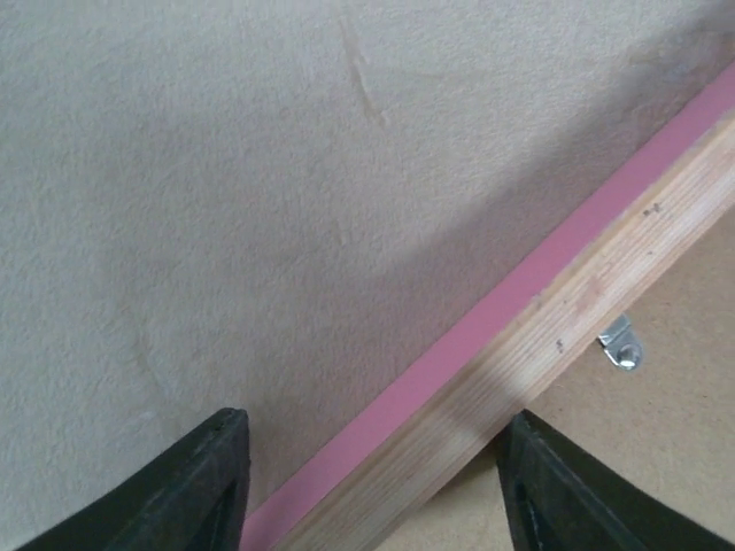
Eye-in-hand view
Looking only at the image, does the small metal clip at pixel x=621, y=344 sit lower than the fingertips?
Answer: no
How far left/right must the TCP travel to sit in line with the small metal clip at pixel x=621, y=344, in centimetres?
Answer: right: 5.6
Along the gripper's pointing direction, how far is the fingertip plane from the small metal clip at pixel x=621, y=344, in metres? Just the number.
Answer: 0.013
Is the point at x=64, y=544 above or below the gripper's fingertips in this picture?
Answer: below
